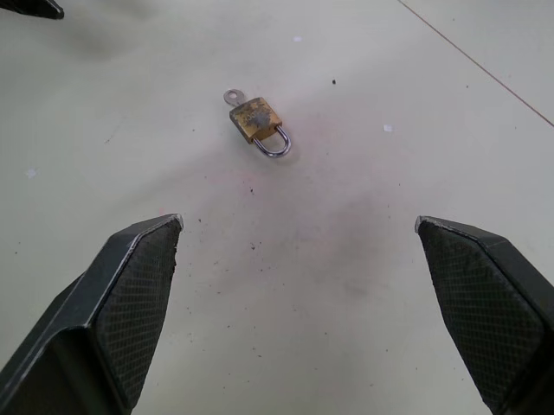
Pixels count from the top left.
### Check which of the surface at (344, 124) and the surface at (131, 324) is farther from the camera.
The surface at (344, 124)

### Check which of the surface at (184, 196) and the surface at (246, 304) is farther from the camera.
The surface at (184, 196)

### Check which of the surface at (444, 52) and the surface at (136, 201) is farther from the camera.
The surface at (444, 52)

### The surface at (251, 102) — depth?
0.202m

